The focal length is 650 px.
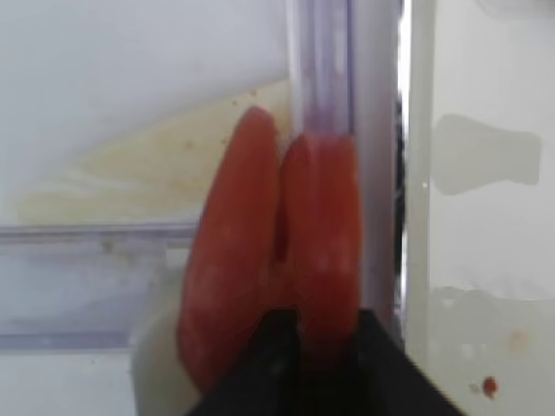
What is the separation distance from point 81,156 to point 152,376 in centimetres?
7.1

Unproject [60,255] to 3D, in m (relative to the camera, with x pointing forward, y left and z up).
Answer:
(0.173, 0.056, -0.012)

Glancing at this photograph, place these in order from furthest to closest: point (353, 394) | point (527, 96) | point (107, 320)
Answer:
point (107, 320) → point (527, 96) → point (353, 394)

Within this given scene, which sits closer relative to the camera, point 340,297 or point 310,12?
point 340,297

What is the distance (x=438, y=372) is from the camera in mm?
172

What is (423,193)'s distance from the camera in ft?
0.51

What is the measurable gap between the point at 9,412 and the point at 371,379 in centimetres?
13.8

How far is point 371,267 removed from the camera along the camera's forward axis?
0.17m

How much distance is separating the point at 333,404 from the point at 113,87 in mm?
92

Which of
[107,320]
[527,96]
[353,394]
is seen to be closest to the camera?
[353,394]

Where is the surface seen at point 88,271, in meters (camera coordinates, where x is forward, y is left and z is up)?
(0.174, 0.049, -0.017)

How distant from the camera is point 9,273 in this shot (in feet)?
0.58

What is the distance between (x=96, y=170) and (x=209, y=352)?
0.07 meters

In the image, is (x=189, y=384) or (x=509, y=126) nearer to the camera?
(x=189, y=384)

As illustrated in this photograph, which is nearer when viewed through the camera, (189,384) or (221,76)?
(189,384)

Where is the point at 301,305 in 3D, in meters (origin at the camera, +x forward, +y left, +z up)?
(0.107, -0.004, -0.016)

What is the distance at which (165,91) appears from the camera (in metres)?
0.16

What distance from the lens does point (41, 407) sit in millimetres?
188

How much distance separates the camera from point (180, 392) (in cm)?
11.4

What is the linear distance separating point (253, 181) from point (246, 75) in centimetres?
4.3

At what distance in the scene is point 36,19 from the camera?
155 millimetres

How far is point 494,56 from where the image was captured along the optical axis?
14.6cm

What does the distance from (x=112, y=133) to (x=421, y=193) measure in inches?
3.01
